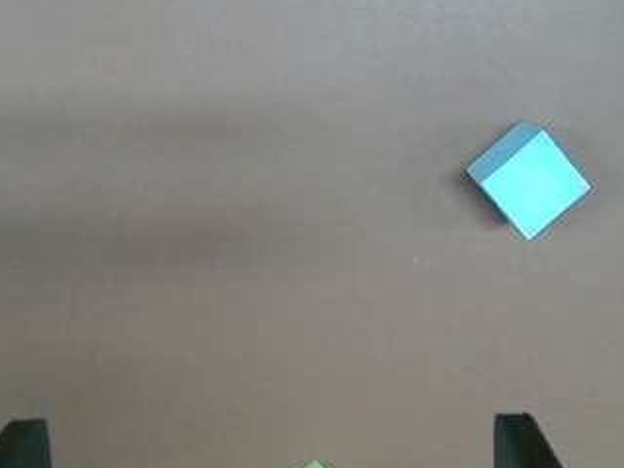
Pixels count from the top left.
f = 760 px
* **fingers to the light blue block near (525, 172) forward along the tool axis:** 15 in
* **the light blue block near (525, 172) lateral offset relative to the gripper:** right: 6 in
